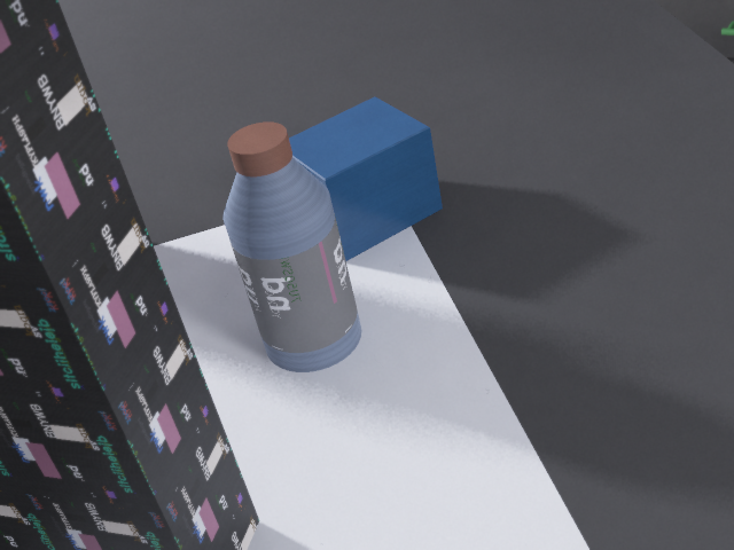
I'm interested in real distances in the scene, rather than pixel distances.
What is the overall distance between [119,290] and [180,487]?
9.4cm

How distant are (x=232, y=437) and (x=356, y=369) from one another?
0.251 ft

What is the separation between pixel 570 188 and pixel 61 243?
39.9 centimetres

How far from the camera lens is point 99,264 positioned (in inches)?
13.15

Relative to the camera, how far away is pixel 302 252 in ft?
1.624

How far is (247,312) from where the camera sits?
0.594m

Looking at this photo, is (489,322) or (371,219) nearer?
(489,322)

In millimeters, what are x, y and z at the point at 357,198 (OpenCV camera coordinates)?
(-6, -46, 597)

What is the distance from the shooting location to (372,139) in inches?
23.77

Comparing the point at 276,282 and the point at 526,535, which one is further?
the point at 276,282

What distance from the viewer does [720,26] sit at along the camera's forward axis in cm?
161.6

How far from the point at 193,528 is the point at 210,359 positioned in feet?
0.562

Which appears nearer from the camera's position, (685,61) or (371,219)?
(371,219)

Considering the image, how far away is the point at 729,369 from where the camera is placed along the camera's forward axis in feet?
1.613

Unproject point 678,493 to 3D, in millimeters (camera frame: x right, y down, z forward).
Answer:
(140, 98, 440)

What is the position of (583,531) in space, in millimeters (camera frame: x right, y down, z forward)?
(95, 113, 433)

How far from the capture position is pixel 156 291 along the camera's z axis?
14.56 inches

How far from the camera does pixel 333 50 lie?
858mm

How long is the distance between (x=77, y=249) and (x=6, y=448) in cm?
10.9

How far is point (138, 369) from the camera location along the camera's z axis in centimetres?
36.0

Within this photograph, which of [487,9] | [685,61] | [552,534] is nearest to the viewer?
[552,534]

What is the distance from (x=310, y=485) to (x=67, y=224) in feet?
0.703

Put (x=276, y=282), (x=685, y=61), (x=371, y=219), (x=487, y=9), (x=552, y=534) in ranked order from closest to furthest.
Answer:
(x=552, y=534) < (x=276, y=282) < (x=371, y=219) < (x=685, y=61) < (x=487, y=9)
